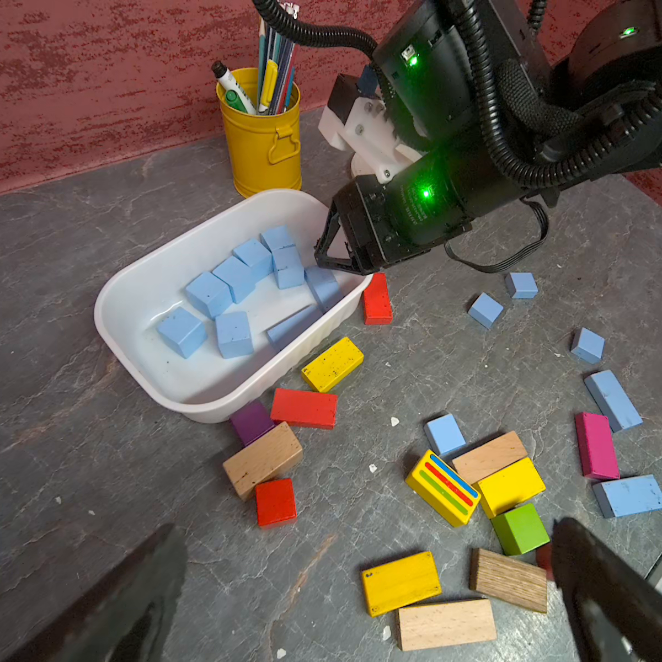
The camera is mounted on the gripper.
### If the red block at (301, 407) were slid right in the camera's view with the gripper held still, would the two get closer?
yes

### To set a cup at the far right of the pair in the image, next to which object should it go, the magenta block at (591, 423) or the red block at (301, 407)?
the magenta block

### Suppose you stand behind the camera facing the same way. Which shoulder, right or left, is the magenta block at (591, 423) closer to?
right

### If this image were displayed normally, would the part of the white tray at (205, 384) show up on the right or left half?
left

